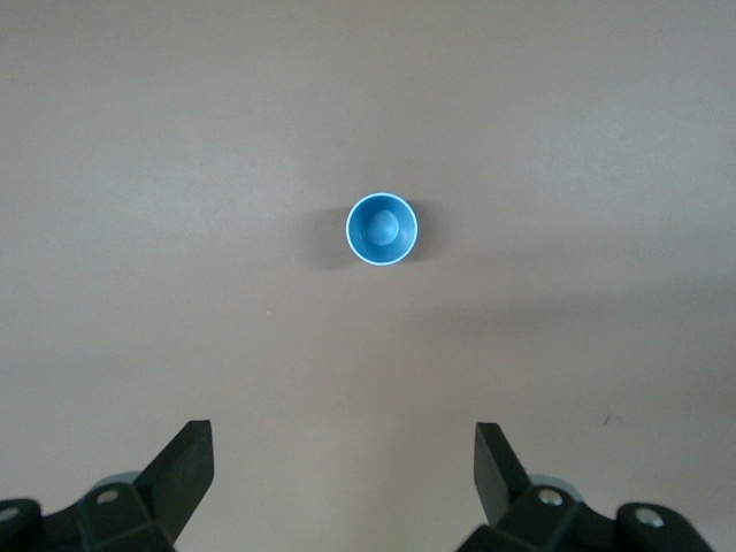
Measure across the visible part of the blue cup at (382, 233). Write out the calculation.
Actual size ≈ 8.3 cm
Opposite edges: (382, 193), (382, 265)
Size in the image = 265 - 193 = 72 px
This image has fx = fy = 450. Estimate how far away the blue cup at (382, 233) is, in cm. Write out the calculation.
Distance = focal length × actual size / size in the image = 450 × 8.3 / 72 = 51.9 cm
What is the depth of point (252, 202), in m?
0.579
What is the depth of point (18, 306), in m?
0.595
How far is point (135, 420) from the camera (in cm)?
61.8
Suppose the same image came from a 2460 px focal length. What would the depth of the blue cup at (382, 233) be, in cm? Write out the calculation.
Distance = focal length × actual size / size in the image = 2460 × 8.3 / 72 = 283.6 cm
